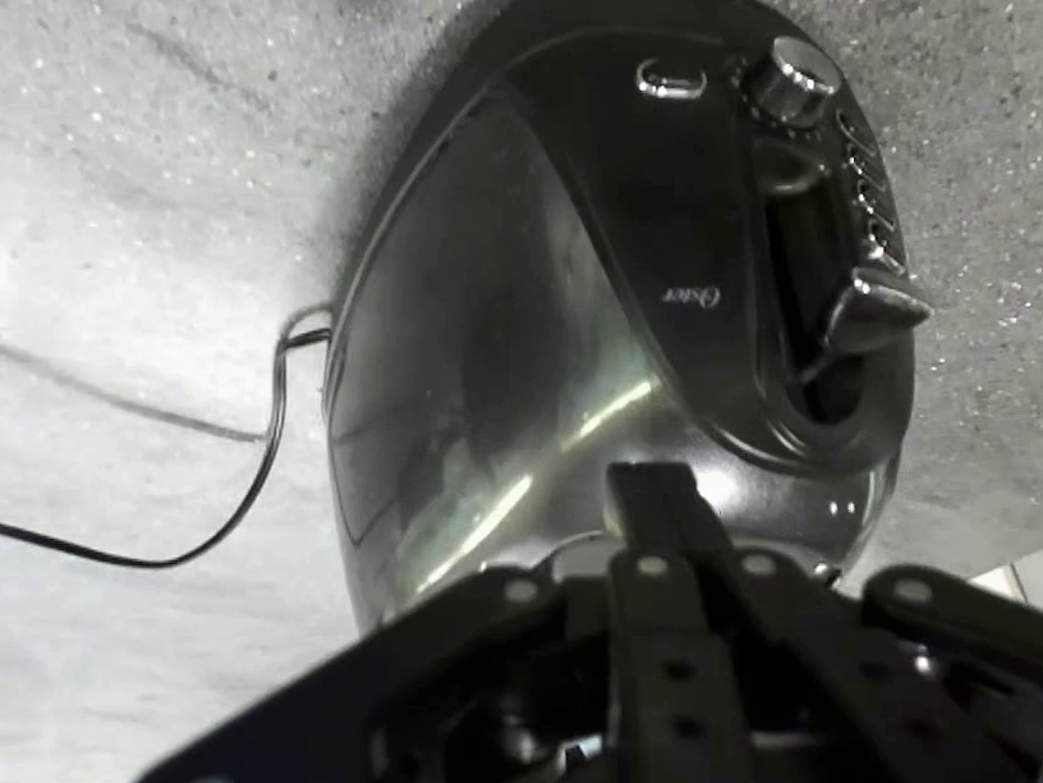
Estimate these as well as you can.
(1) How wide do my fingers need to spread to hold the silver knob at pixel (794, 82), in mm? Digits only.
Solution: 23
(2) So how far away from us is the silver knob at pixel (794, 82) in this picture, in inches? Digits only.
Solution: 10.4
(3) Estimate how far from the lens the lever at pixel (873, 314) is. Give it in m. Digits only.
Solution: 0.251
